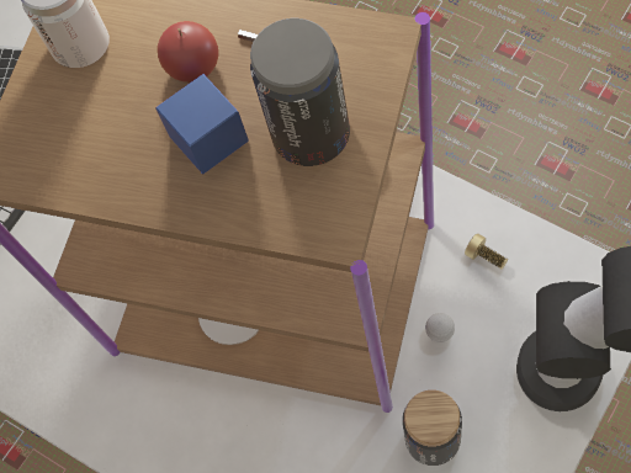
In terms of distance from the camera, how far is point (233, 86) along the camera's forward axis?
105.0cm

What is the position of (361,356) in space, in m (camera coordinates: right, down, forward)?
(0.066, 0.172, 1.432)

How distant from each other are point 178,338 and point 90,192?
0.499 metres

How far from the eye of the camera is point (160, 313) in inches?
58.93

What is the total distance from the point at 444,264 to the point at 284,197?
55.7cm

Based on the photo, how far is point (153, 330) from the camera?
1.487m

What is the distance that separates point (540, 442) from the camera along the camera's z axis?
4.482 ft

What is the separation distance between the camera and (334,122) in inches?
37.19

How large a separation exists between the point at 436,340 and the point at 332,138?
0.540 meters

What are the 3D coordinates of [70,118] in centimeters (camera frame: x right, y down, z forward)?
(-25.0, -12.0, 105.6)

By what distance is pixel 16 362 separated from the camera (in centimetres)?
150.9

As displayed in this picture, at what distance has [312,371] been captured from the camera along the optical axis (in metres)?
1.432

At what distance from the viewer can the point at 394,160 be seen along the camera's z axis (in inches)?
50.20

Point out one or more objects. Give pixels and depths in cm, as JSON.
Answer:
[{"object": "jar", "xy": [63, 14], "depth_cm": 100.4}, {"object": "ball", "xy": [440, 328], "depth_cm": 140.9}, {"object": "cube", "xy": [202, 123], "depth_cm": 96.8}]

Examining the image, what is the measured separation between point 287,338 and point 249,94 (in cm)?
50.7
